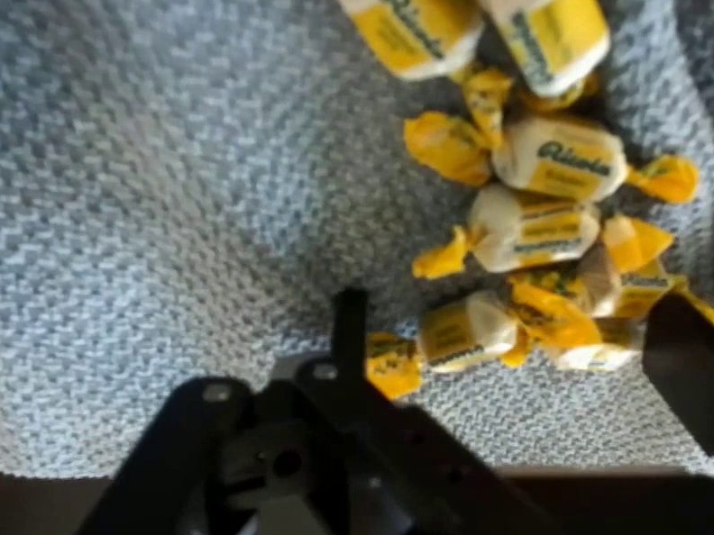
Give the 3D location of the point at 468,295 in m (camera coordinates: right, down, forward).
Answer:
(0.026, 0.007, 0.150)

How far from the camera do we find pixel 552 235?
12.8cm

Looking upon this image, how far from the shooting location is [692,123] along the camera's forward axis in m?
0.123

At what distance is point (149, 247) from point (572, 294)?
0.297 ft

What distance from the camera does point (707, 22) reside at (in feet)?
0.382

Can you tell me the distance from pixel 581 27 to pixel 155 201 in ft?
0.279

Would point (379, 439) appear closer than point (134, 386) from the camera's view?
Yes

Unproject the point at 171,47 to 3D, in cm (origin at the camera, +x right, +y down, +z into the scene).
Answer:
(-3.1, -3.7, 11.3)

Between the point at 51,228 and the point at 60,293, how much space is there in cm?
1.7

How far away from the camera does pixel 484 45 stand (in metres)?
0.110

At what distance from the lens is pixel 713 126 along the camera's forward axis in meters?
0.129

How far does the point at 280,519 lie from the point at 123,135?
0.148m

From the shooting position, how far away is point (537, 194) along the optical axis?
0.128 meters

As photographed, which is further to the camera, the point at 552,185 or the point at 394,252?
the point at 394,252

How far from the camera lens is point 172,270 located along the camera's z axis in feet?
0.477

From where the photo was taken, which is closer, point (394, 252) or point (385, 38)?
point (385, 38)

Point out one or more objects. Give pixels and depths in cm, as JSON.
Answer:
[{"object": "blue-grey cloth", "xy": [83, 209], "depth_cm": 13.3}]

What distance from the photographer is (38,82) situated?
4.56 inches
